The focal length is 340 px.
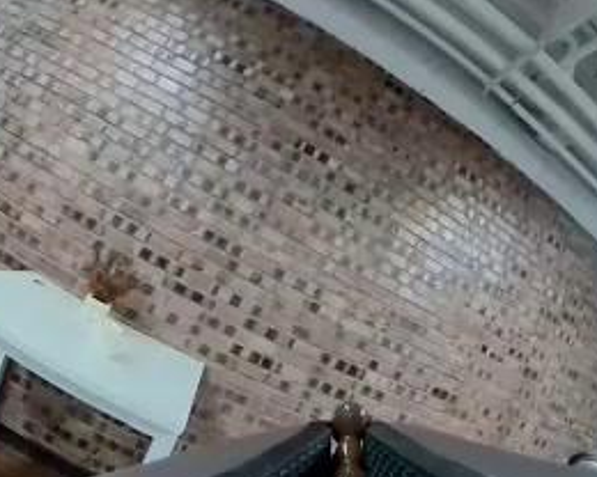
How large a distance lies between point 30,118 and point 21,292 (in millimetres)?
790

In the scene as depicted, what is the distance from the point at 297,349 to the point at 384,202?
0.775 m

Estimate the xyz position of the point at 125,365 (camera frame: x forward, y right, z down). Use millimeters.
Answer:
(933, -514, 364)

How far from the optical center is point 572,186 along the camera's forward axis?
1873mm

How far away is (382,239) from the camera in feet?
5.104

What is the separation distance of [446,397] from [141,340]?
1.449 metres

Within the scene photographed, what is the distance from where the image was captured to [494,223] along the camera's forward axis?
1.705m

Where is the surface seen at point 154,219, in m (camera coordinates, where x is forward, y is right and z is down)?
(1.367, -0.579, -0.082)

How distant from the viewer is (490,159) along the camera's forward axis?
1736 mm

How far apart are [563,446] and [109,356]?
8.850 feet

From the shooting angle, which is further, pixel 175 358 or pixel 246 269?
pixel 246 269

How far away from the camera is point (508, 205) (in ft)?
5.700

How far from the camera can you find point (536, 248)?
1760 millimetres

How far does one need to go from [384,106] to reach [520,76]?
0.672 metres

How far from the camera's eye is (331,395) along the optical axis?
1.438m

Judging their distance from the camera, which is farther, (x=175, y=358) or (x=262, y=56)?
(x=262, y=56)

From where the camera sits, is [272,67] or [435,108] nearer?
[272,67]

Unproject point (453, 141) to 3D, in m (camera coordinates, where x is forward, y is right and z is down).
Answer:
(1.690, 0.806, -0.528)

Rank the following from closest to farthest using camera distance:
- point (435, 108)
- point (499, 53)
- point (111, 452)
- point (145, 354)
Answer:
point (145, 354) < point (111, 452) < point (499, 53) < point (435, 108)

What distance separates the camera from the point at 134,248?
133.9cm

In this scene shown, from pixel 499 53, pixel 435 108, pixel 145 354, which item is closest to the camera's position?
pixel 145 354

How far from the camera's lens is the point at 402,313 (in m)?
1.542

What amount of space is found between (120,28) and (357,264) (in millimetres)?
1527
